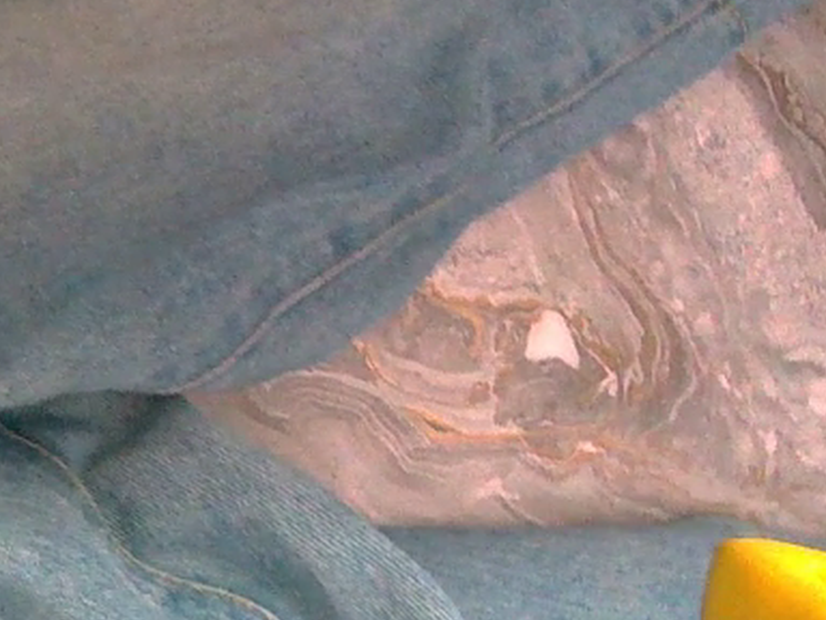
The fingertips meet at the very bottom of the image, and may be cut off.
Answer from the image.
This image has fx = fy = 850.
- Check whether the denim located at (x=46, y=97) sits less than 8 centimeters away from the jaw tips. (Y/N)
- N
